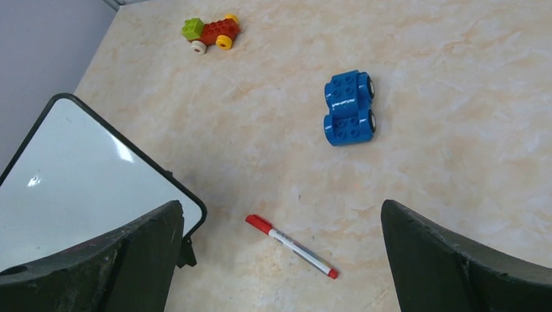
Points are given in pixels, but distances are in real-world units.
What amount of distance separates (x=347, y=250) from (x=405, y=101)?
19.2 centimetres

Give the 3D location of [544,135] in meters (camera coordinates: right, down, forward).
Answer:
(0.263, -0.020, 0.306)

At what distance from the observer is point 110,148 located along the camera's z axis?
36.1cm

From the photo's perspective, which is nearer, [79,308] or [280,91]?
[79,308]

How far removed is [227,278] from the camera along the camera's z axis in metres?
0.423

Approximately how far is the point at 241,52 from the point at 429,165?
38.2 centimetres

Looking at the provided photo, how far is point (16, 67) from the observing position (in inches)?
31.75

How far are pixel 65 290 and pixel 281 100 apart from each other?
0.442 m

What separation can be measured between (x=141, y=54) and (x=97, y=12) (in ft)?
0.998

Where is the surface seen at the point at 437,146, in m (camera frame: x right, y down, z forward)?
(0.179, -0.010, 0.354)

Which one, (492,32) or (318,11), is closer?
(492,32)

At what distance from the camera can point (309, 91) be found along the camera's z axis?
47.4cm

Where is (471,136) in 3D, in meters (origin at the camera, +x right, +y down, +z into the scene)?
(0.209, -0.021, 0.340)

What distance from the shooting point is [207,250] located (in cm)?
45.6

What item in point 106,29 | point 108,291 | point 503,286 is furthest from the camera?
point 106,29

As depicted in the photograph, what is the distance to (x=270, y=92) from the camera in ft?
1.684

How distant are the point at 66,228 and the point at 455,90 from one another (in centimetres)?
48.5

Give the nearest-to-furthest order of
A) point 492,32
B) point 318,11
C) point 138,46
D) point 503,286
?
point 503,286 → point 492,32 → point 318,11 → point 138,46

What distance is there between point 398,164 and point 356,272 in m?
0.129

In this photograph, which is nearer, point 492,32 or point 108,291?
point 108,291

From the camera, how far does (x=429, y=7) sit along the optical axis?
0.428m

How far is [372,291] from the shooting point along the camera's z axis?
330 mm

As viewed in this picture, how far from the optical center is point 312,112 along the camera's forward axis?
0.456 m
